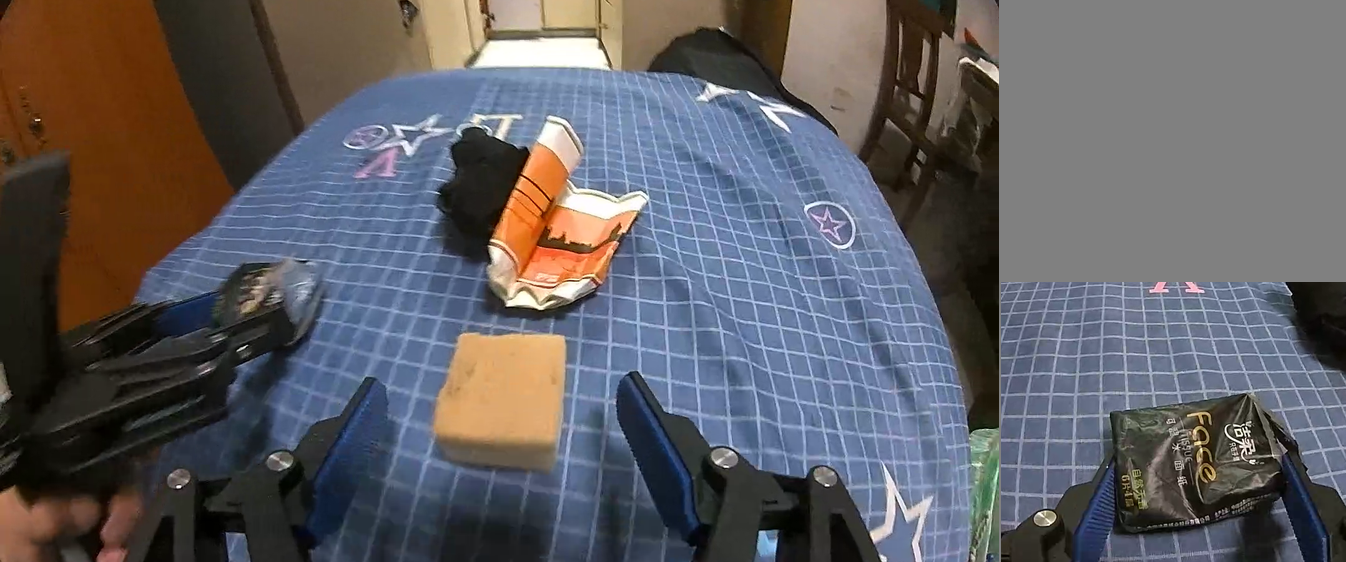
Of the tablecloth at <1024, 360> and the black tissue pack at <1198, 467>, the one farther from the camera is the tablecloth.
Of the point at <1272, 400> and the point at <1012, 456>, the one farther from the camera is the point at <1272, 400>.
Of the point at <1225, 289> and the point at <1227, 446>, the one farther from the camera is the point at <1225, 289>.
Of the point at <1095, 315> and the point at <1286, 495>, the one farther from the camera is the point at <1095, 315>.
